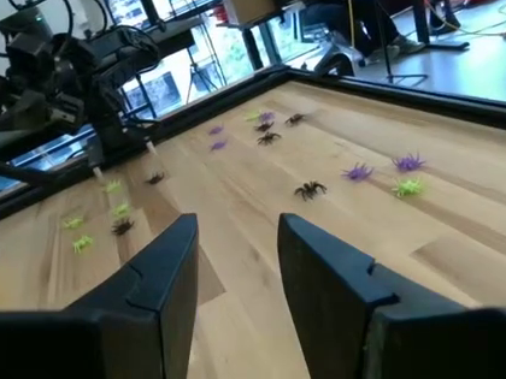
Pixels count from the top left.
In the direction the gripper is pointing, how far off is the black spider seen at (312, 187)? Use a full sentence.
The approach-axis offset between the TCP and the black spider seen at (312, 187) is 0.296 m.

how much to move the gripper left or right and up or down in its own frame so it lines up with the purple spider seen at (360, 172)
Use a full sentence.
To center the purple spider seen at (360, 172) on the tool axis, the gripper moves 0.155 m to the right and 0.102 m down.

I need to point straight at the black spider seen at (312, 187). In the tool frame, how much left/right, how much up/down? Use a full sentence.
In the gripper's own frame, pointing the fingers straight at the black spider seen at (312, 187) calls for a shift of 0.106 m to the right and 0.120 m down.

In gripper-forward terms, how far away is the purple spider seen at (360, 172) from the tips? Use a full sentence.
The axial distance from the jaws to the purple spider seen at (360, 172) is 0.292 m.

